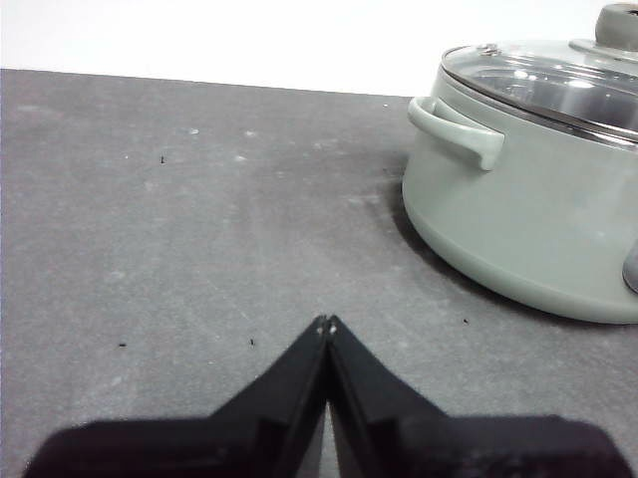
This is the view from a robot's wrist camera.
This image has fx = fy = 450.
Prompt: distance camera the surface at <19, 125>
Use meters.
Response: 0.496

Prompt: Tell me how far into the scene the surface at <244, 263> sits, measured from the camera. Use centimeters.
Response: 34.3

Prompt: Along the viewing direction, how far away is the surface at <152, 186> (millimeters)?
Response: 422

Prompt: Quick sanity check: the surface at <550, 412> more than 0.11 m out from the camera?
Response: yep

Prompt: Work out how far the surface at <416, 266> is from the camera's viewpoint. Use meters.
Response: 0.366

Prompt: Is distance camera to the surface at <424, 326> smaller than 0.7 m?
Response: yep

